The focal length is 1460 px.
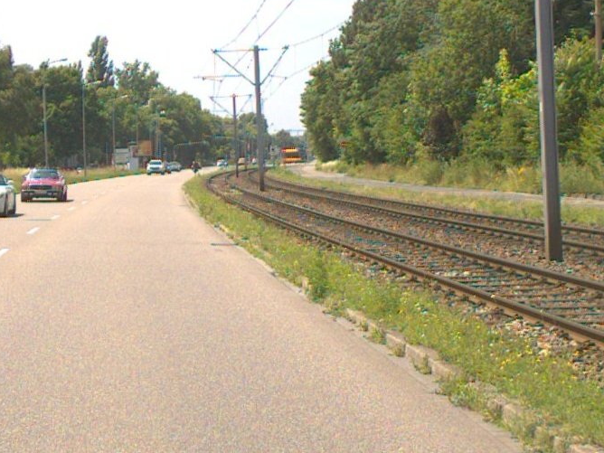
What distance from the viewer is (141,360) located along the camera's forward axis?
11.1 m

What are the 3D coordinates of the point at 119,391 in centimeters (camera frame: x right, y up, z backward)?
(-119, -103, -954)

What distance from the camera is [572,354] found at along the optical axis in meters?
10.6

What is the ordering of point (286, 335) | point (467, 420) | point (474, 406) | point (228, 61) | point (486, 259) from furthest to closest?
point (228, 61), point (486, 259), point (286, 335), point (474, 406), point (467, 420)

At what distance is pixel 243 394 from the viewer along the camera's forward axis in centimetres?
952

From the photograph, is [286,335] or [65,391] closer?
[65,391]

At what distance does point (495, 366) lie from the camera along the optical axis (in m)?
10.1

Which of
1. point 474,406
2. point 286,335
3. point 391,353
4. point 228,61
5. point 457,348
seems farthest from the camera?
point 228,61

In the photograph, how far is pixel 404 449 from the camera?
787 cm

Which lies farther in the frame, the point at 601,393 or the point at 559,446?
the point at 601,393

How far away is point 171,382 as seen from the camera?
1005 centimetres

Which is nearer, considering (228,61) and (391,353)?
(391,353)

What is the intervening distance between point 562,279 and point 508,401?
924cm

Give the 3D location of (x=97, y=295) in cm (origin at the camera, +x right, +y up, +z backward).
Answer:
(-231, -74, -1637)

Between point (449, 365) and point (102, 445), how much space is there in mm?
3485

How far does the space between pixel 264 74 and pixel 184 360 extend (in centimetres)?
6765

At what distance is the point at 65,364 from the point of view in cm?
1094

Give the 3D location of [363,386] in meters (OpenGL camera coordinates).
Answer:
(0.41, -1.02, -9.94)

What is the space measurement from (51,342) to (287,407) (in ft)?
11.9

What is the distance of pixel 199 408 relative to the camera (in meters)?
9.11

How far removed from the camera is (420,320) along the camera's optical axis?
1279 centimetres

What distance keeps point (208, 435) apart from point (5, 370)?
2794mm

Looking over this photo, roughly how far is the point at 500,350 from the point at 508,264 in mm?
9711
